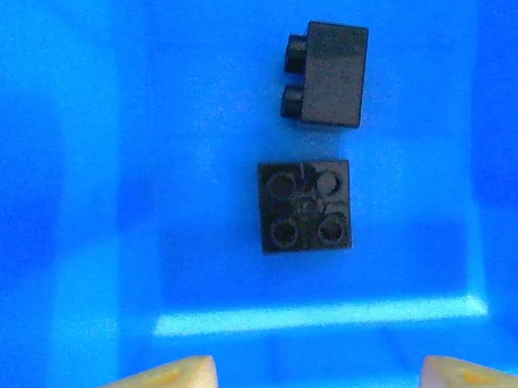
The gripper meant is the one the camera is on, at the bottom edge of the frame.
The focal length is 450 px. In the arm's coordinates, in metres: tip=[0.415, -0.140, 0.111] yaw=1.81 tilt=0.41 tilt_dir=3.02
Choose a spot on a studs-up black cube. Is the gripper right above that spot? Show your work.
Studs-up black cube: at (304, 195)
Spot straight below the gripper: (283, 284)
Gap right in the image ≈ 0.006 m
Gap up in the image ≈ 0.037 m
Image right, in the arm's axes = (cos(yaw), sin(yaw)) = (cos(1.81), sin(1.81)) = (-0.237, 0.972)
Image up, in the arm's axes = (-sin(yaw), cos(yaw)) = (-0.972, -0.237)
Move = gap right × image right + gap up × image up = 0.006 × (-0.237, 0.972) + 0.037 × (-0.972, -0.237) = (-0.037, -0.003) m
Target = tip + move = (0.415, -0.140) + (-0.037, -0.003) = (0.378, -0.143) m
Distance to move = √((-0.037)² + (-0.003)²) = 0.037 m
Lined up (within 0.02 m)? 0.037 ≥ 0.02, so no
